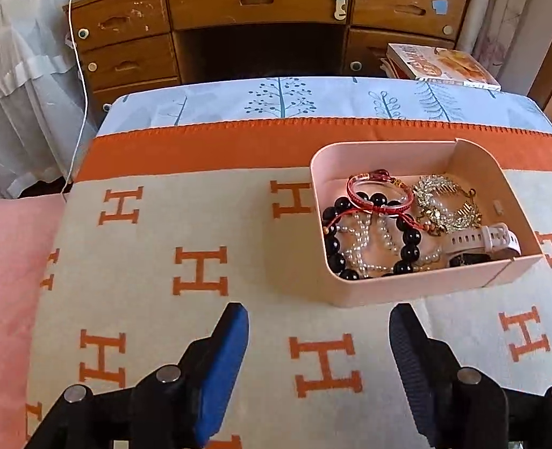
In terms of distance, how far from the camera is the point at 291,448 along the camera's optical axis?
0.601ft

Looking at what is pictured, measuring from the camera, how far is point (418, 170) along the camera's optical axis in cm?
30.2

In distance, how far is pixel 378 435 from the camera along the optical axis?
18.3 cm

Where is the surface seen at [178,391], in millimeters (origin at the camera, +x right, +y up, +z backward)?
(-25, -41, -72)

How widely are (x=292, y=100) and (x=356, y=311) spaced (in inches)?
10.63

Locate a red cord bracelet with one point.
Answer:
(379, 192)

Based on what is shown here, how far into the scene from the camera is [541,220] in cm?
27.0

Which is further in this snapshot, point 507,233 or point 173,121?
point 173,121

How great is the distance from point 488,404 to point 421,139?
0.34 m

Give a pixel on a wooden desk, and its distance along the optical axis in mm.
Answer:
[263, 9], 758 mm

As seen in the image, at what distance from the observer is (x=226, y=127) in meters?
0.36

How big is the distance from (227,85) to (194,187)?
0.605 ft

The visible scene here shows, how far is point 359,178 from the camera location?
29.3cm

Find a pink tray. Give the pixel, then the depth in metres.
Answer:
(435, 285), 0.218 metres

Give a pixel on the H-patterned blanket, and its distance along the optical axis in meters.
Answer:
(144,272), 0.264 meters

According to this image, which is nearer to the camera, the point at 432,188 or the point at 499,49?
the point at 432,188

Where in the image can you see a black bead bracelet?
(410, 237)

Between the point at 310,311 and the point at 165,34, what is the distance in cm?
91.0

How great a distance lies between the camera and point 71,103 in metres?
0.94

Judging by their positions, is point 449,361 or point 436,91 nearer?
point 449,361

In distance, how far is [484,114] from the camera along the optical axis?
0.37 m

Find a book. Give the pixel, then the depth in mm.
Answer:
(445, 65), 636 mm

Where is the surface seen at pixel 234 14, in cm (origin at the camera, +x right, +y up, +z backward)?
(-12.9, 57.1, -77.1)
